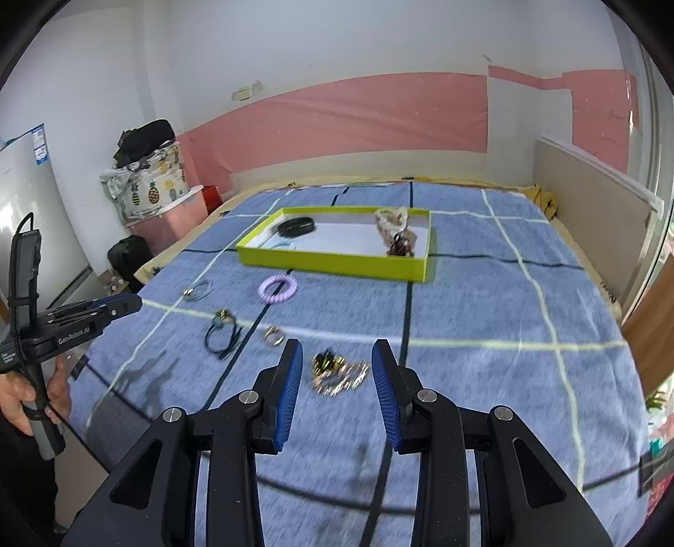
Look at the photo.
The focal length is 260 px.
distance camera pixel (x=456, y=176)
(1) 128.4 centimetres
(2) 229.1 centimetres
1
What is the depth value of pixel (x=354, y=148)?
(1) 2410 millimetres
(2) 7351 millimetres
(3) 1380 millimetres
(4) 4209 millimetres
3
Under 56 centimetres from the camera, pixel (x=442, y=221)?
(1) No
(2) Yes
2
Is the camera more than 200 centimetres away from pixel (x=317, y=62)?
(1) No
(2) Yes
1
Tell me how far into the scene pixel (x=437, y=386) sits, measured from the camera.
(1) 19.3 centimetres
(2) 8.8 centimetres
1
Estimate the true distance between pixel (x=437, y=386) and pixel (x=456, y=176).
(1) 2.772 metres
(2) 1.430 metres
2
